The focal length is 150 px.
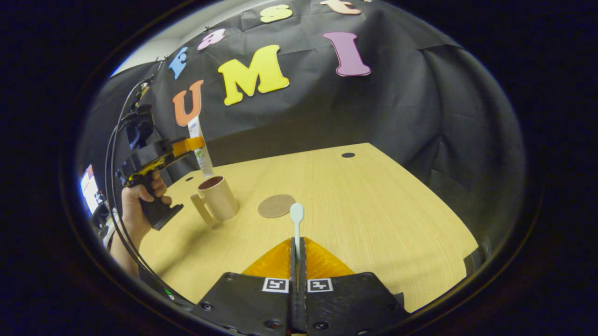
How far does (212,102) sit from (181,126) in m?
0.349

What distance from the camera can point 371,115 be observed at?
24.28 inches

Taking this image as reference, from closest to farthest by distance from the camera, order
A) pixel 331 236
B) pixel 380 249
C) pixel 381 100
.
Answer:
pixel 380 249 < pixel 331 236 < pixel 381 100

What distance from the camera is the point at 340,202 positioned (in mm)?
326

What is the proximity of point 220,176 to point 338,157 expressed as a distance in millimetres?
456

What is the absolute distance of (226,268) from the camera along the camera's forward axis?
0.187 m

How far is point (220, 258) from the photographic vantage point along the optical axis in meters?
0.210

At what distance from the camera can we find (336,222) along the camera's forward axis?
270 mm

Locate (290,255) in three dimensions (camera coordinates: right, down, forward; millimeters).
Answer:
(-8, 78, 108)

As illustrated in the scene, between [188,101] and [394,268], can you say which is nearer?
[394,268]

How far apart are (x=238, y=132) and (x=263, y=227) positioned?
633 mm

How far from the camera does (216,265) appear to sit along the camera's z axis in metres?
0.192

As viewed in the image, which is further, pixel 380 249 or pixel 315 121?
pixel 315 121

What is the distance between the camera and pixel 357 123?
0.655 metres

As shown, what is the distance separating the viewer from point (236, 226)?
0.999ft

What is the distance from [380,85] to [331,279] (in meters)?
0.798

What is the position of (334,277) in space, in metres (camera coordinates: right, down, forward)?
(0.021, 0.073, 0.068)
